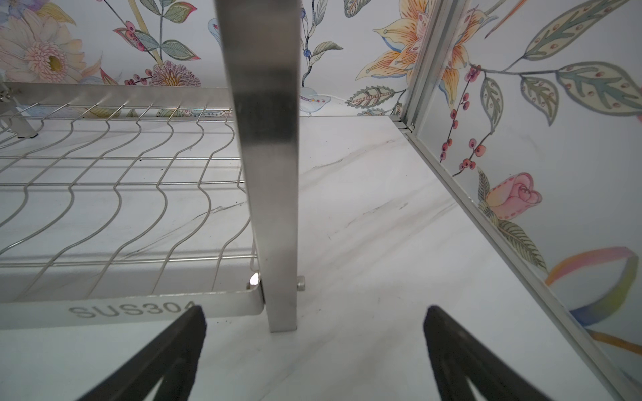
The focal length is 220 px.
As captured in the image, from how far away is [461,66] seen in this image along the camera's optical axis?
14.55 inches

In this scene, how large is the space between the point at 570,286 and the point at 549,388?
14.4cm

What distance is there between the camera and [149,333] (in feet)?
0.530

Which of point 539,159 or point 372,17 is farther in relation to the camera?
point 372,17

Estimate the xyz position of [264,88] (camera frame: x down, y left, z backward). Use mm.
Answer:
(-27, 14, -62)

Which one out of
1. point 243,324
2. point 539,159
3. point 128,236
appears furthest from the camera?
point 539,159

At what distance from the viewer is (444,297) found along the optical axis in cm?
19.5

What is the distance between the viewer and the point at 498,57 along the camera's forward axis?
0.308m

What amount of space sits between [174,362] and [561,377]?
0.247m

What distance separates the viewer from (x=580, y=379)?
0.519 feet

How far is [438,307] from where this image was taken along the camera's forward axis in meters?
0.090

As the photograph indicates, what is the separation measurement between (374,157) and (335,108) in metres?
0.188

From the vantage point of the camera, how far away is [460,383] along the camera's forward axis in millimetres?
79

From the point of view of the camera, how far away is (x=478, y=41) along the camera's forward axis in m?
0.337

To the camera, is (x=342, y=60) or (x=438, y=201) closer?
(x=438, y=201)

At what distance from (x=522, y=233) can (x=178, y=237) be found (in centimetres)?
40.1

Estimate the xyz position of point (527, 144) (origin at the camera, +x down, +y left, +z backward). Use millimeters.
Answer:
(-55, -263, -275)

